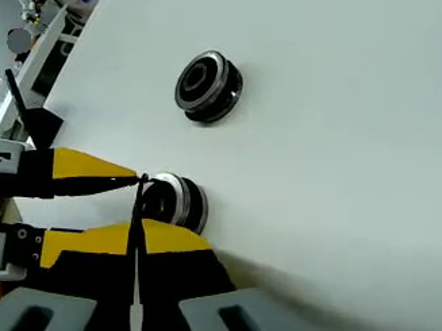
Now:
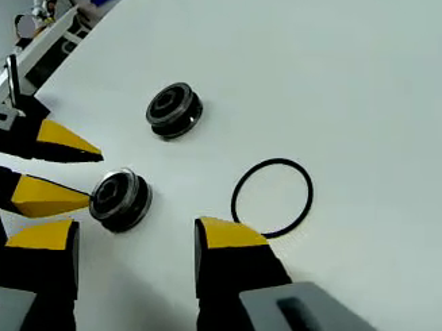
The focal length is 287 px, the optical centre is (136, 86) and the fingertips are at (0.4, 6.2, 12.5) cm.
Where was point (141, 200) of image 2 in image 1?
[197, 209]
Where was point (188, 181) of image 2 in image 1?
[249, 171]
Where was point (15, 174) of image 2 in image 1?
[37, 231]
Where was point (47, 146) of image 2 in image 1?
[68, 181]
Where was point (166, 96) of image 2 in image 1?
[196, 72]
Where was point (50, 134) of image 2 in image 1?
[68, 166]
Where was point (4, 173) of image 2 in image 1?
[24, 232]
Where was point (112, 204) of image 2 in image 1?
[166, 218]
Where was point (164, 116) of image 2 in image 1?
[199, 98]
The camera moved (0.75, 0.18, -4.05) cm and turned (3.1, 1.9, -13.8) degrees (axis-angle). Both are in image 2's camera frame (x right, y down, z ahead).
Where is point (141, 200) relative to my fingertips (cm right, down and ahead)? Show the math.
Same point in image 1: (197, 209)
Lens distortion: large, but it mostly cancels out here
With the camera's turn undone = (197, 209) rotated by (-3.1, -1.9, 13.8) degrees = (155, 237)
Parallax in y = 237 - 200 = 37 px
Pixels from centre = 237 - 86 = 151 px
Depth = (focal length * move down - pixels from centre * move ahead) / parallax = (287 * 0.18 - 151 * (-4.05)) / 37 = (51.66 - (-611.55)) / 37 = 663.21 / 37 = 17.9 cm
Right of the camera ≈ 0.3 cm
Down from the camera ≈ 7.5 cm
From the fingertips = (right, down, depth) - fingertips = (0.3, 7.5, 17.9) - (0.4, 6.2, 12.5) = (-0.1, 1.3, 5.4) cm
Between the fingers? no
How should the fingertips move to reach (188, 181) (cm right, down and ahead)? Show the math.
Same point in image 1: (249, 171)
Lens distortion: too large to triangulate
Estimated depth ≈ 17.0 cm
Right of the camera ≈ 3.2 cm
Down from the camera ≈ 5.9 cm
From the fingertips = (right, down, depth) - fingertips = (3.2, 5.9, 17.0) - (0.4, 6.2, 12.5) = (2.8, -0.3, 4.5) cm
Between the fingers? no
